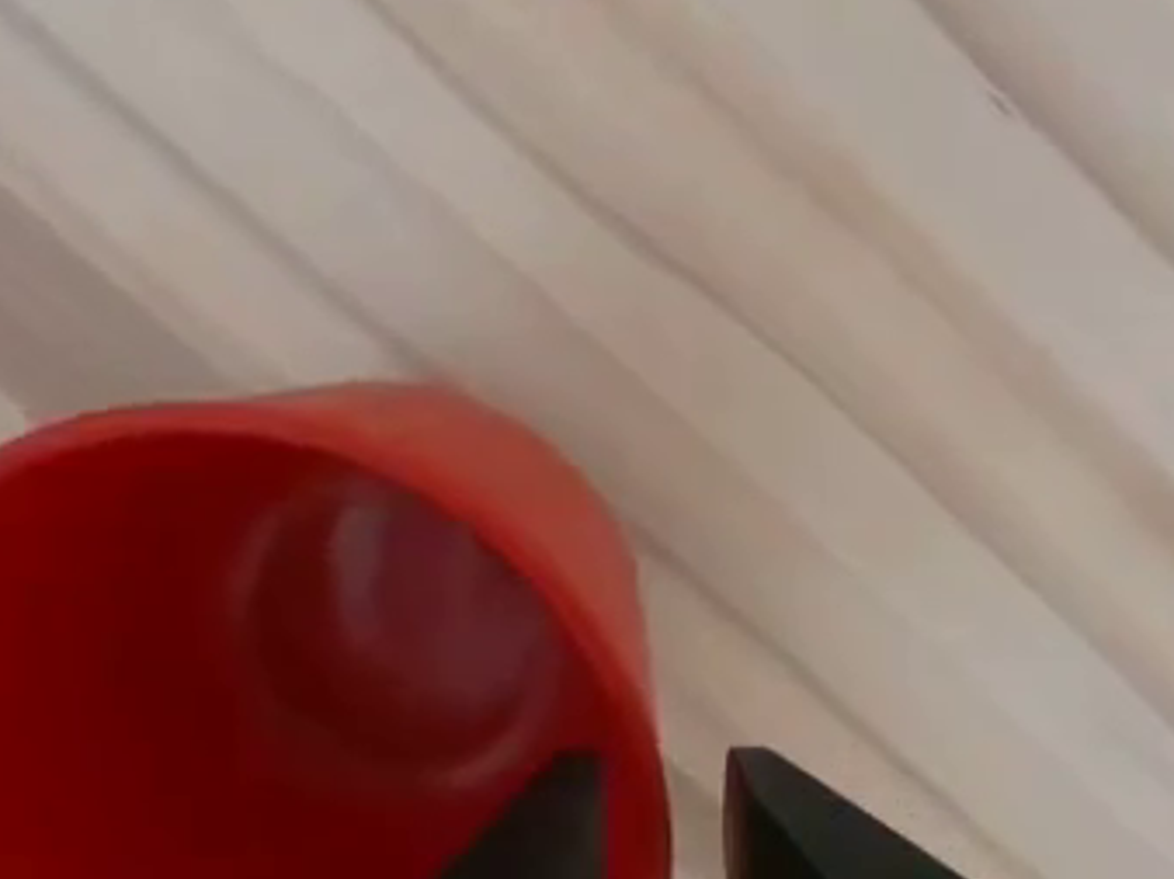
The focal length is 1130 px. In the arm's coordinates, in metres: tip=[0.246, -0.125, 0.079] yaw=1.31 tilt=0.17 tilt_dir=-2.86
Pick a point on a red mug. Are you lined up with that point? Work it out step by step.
Red mug: pixel (237, 630)
Where the gripper would land: (677, 598)
Gap right in the image ≈ -0.072 m
Gap up in the image ≈ -0.003 m
Image right, in the arm's axes = (cos(yaw), sin(yaw)) = (cos(1.31), sin(1.31)) = (0.258, 0.966)
Image up, in the arm's axes = (-sin(yaw), cos(yaw)) = (-0.966, 0.258)
Move = gap right × image right + gap up × image up = -0.072 × (0.258, 0.966) + (-0.003) × (-0.966, 0.258) = (-0.016, -0.070) m
Target = tip + move = (0.246, -0.125) + (-0.016, -0.070) = (0.230, -0.195) m
Distance to move = √((-0.016)² + (-0.070)²) = 0.072 m
Lined up (within 0.02 m)? 0.072 ≥ 0.02, so no
